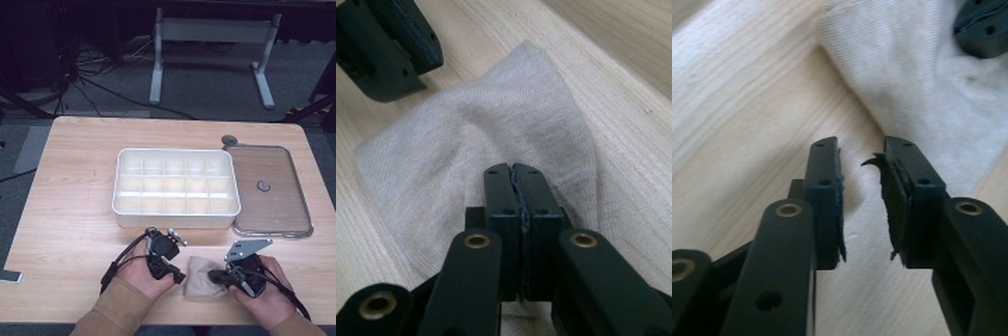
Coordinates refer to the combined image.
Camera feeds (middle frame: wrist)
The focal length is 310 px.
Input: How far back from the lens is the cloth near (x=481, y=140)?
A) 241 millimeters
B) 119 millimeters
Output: B)
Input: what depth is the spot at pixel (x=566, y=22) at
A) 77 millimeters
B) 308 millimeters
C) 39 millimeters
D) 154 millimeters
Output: D)
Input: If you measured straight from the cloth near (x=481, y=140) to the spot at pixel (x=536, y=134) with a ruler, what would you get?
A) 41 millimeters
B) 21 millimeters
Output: B)
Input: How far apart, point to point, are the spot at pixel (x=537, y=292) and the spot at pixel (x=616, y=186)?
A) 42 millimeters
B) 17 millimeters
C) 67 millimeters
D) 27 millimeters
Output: C)
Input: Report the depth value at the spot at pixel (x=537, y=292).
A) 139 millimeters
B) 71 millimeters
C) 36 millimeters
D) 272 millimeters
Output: B)
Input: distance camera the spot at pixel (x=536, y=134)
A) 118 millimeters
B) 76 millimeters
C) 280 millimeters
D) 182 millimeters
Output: A)
